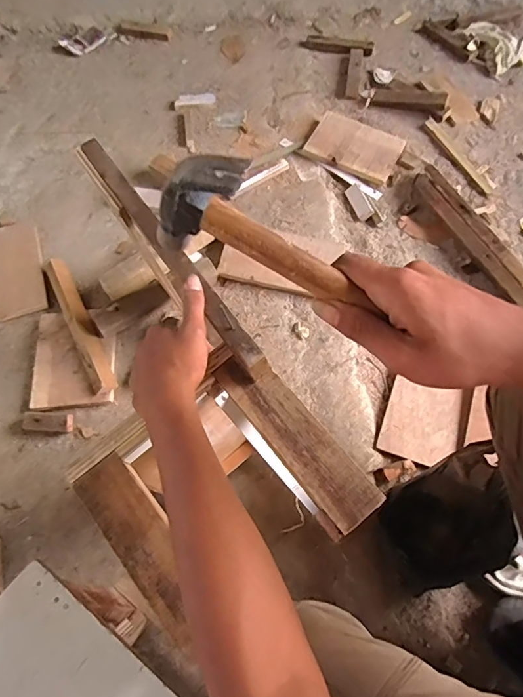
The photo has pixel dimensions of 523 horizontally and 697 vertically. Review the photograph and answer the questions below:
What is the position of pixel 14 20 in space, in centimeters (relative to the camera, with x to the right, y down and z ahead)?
(-67.2, -88.7, 134.7)

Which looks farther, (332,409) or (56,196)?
(56,196)

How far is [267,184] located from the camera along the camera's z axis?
1.084 m

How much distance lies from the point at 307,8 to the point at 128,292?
1027mm

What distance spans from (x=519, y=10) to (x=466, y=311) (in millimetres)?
1466

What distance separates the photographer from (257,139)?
114.7 centimetres

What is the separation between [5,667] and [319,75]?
1.350 metres

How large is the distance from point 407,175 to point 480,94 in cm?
33.2

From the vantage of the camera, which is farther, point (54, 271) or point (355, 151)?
point (355, 151)

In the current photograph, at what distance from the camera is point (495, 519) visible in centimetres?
68.2

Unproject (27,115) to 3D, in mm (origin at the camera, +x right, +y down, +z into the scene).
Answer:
(-579, -573, 1208)

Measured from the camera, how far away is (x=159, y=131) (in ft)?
3.805

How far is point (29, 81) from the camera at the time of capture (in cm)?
126.4

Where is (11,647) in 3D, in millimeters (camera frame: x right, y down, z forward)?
(-236, 283, 430)

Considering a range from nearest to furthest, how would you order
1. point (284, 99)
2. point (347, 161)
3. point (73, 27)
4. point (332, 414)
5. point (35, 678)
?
point (35, 678)
point (332, 414)
point (347, 161)
point (284, 99)
point (73, 27)

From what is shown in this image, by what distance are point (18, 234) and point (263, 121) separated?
621 millimetres

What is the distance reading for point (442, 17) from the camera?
131.0 cm

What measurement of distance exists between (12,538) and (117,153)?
33.09 inches

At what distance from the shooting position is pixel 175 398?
0.411 m

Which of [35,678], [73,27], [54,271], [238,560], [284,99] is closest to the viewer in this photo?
[238,560]

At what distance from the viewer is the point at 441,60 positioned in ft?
4.044

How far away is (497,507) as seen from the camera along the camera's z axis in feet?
2.272

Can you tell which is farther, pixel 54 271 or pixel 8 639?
pixel 54 271
